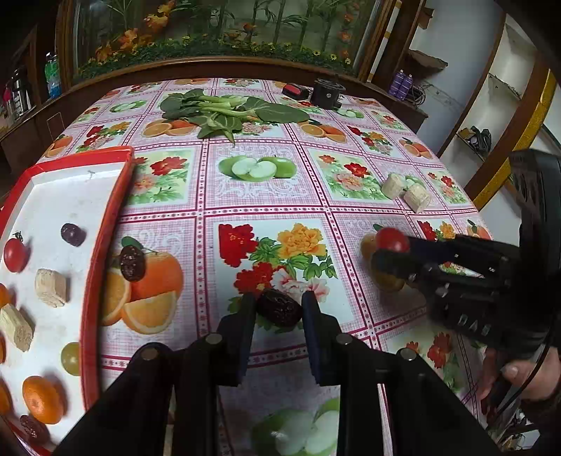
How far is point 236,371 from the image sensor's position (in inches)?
2.63

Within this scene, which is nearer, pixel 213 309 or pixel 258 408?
pixel 258 408

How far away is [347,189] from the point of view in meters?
0.238

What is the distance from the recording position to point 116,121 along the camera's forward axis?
25.3 centimetres

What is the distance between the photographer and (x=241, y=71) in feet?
2.776

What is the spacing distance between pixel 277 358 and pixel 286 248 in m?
0.086

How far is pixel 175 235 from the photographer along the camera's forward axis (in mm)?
162

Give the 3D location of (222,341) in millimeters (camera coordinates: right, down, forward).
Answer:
(-22, 40, 77)

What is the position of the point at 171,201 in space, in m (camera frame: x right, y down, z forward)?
(-0.097, -0.037, 0.179)

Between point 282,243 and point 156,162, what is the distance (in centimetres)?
17.3

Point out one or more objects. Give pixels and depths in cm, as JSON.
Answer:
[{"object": "black cylinder", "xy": [328, 93], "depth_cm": 37.2}, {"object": "red-rimmed white tray", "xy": [105, 225], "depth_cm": 12.2}, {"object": "tomato", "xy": [393, 239], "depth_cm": 15.1}, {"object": "dark wrinkled date", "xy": [279, 311], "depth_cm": 11.0}]

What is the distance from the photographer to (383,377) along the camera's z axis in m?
0.062

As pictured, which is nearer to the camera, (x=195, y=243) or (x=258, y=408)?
(x=258, y=408)

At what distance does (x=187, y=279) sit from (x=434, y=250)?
0.194m

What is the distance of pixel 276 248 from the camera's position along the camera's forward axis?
0.173m

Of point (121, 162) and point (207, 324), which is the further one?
point (121, 162)

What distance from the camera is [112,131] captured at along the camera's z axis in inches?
9.21
